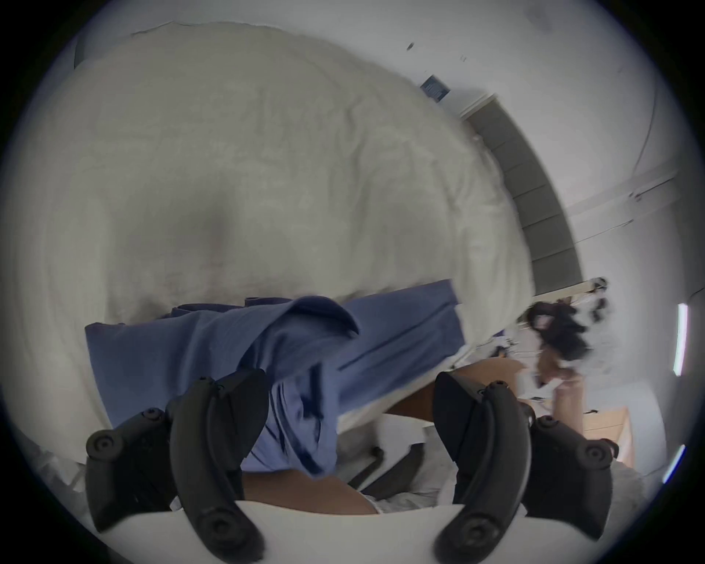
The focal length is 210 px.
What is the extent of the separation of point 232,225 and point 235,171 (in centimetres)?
6.7

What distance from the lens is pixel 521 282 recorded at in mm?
662

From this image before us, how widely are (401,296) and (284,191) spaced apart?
7.30 inches

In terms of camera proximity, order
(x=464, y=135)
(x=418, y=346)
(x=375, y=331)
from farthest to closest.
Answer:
(x=464, y=135) → (x=418, y=346) → (x=375, y=331)

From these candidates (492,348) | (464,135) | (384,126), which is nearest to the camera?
(384,126)

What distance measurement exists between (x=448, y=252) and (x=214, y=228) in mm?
383

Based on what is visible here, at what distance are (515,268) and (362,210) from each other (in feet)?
2.37

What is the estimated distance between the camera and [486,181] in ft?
2.28

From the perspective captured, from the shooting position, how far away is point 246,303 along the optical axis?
6.53 inches

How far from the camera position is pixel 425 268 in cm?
32.1

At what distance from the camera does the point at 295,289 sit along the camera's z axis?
7.78 inches

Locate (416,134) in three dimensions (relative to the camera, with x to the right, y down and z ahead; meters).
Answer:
(0.166, -0.386, 0.440)

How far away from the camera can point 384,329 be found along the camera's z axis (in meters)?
0.22

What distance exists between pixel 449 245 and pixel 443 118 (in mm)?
736

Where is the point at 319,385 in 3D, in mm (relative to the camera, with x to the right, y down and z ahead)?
(-28, 88, 162)

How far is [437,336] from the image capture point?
270 millimetres

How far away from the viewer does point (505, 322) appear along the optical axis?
1.753 feet

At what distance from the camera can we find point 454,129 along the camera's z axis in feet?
2.29

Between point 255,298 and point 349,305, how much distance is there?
9.2cm

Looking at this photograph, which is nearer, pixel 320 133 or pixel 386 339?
pixel 386 339

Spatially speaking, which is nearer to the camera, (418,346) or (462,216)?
(418,346)

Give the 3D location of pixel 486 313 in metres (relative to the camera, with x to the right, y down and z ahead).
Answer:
(0.323, 0.074, 0.436)

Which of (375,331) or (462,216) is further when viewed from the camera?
(462,216)
